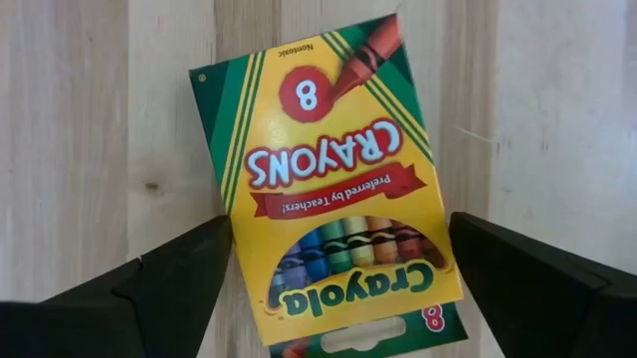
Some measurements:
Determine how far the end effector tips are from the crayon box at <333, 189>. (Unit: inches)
0.7
